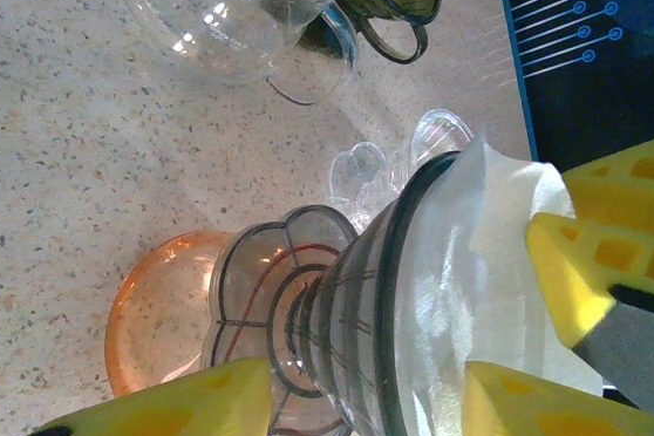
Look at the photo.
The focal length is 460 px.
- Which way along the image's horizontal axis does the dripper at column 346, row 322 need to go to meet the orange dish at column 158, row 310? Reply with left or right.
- Left.
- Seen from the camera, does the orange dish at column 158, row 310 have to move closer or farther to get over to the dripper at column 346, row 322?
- Closer.
